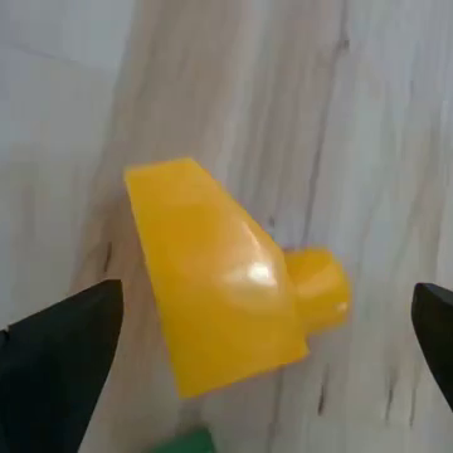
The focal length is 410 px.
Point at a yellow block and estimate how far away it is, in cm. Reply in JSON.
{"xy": [213, 296], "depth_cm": 10.5}
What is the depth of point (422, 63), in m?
0.166
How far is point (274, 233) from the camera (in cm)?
14.9
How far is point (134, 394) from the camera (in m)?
0.136
